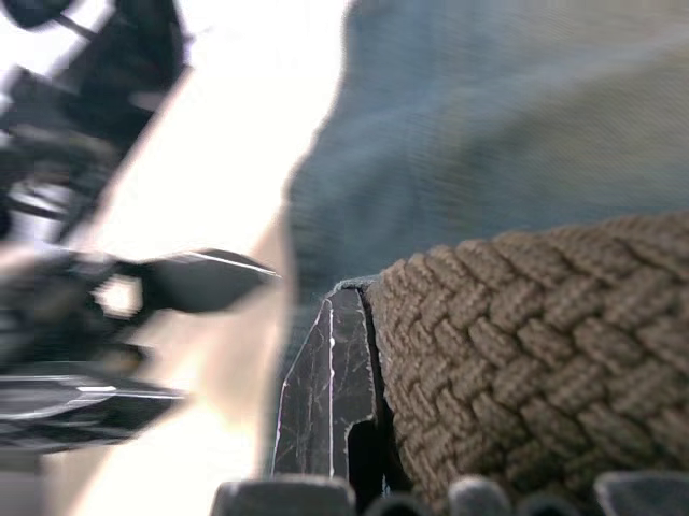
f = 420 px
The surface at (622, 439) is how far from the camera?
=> 49mm.
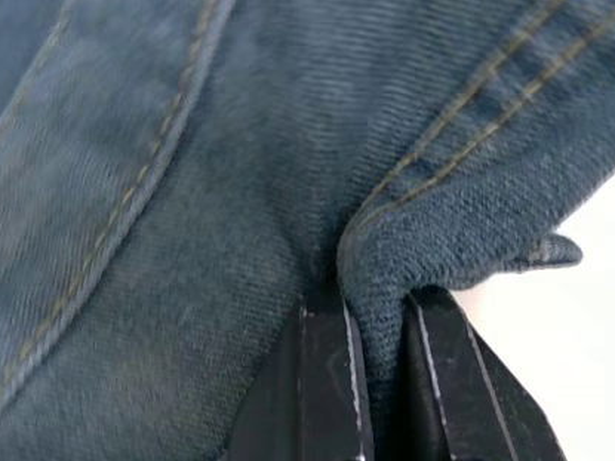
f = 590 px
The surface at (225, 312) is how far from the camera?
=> 93mm.
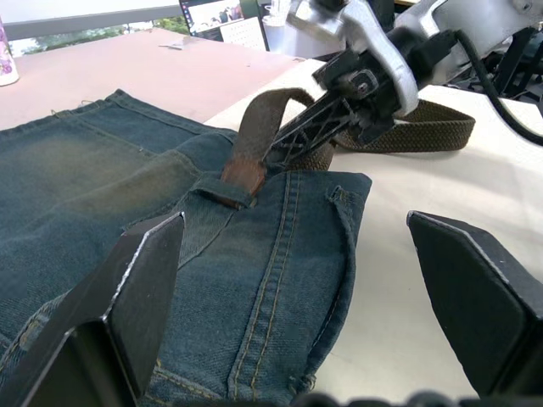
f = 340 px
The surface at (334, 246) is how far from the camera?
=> 206mm.
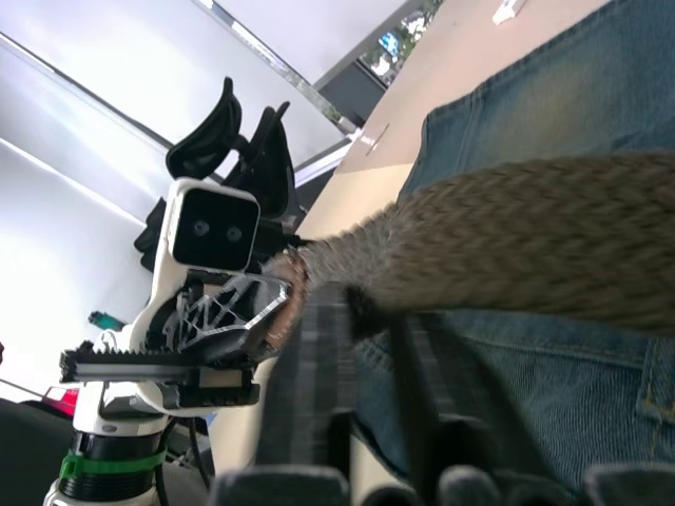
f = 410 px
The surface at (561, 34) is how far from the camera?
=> 340mm.
